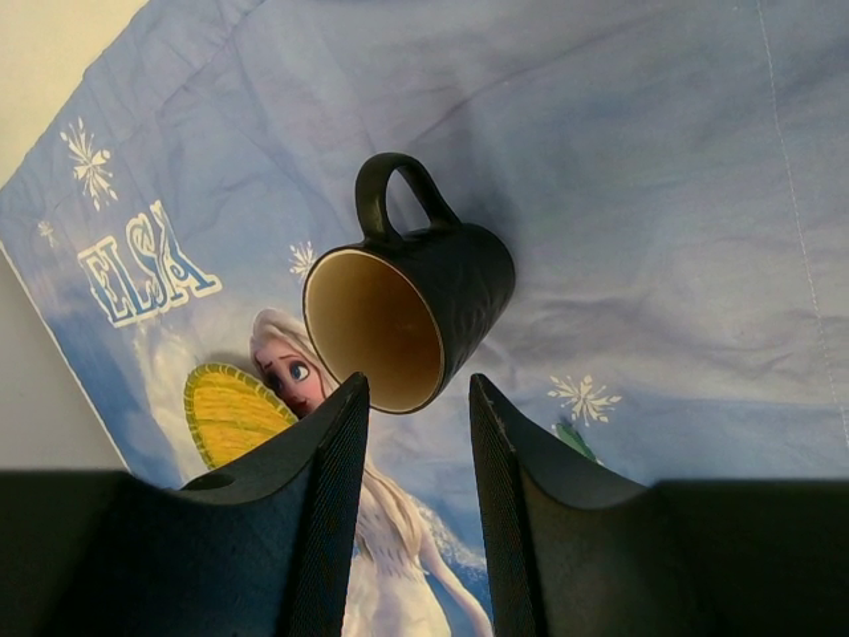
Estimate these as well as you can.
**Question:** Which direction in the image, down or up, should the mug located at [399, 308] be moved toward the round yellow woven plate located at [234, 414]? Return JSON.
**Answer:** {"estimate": "down"}

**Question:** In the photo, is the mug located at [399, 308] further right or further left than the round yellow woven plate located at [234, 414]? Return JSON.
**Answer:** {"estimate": "right"}

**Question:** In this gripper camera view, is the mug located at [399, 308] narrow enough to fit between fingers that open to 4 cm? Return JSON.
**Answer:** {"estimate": false}

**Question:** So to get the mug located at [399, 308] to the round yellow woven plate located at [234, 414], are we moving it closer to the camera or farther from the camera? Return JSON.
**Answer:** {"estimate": "farther"}

